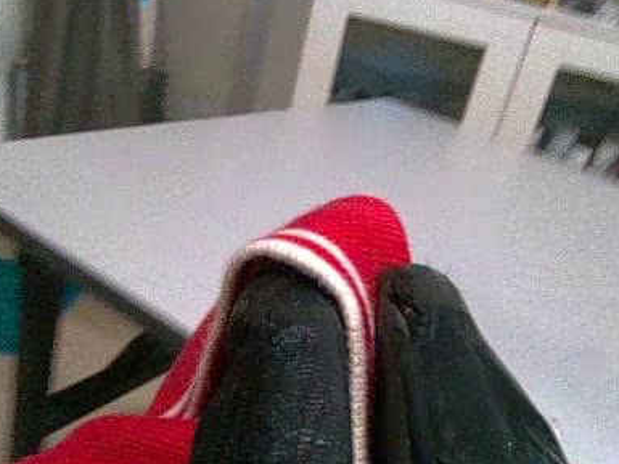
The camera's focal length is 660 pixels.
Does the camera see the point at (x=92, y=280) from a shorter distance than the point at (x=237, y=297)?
no

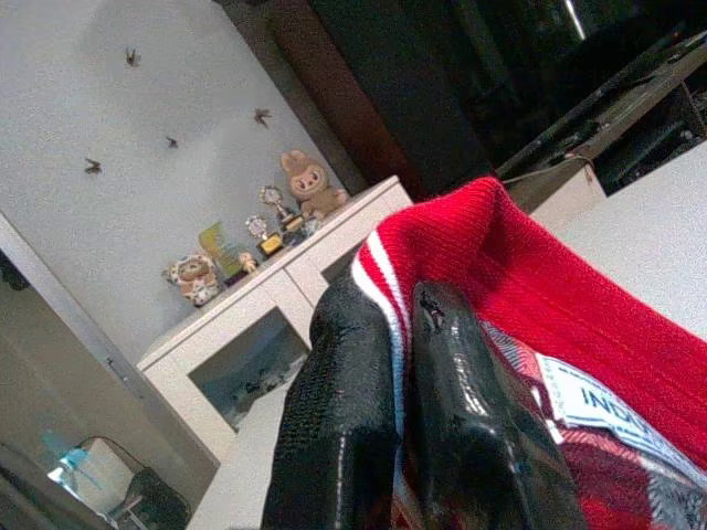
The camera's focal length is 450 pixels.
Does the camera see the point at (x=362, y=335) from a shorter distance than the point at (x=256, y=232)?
yes

